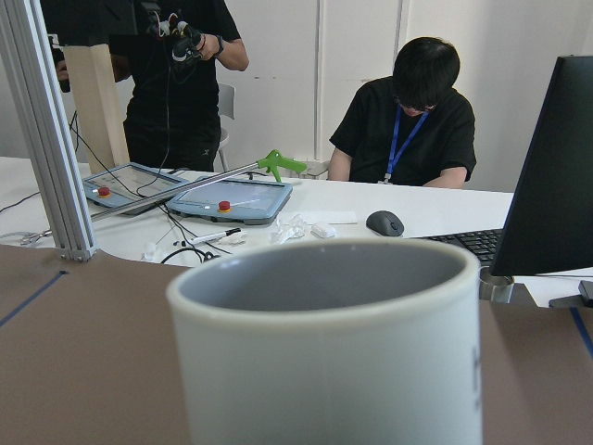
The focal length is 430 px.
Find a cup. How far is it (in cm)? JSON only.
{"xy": [326, 342], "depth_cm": 10.1}
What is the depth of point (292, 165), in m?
1.283
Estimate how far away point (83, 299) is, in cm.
65.8
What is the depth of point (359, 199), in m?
1.220
